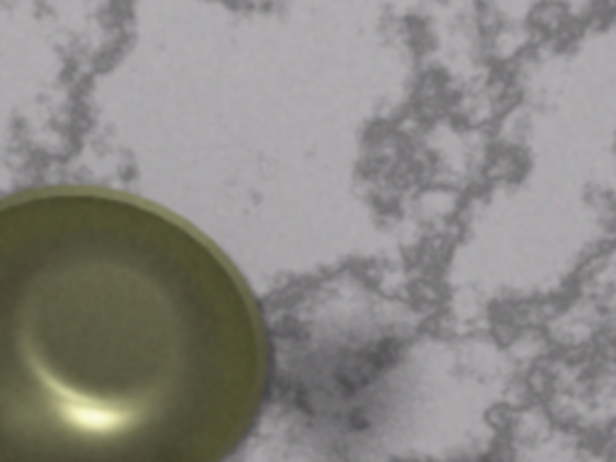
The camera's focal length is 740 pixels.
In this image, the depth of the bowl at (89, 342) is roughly 23.0 cm.
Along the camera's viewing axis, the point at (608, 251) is 23.1 cm out.
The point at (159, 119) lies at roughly 21.4 cm from the camera.
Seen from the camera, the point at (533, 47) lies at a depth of 21.2 cm.
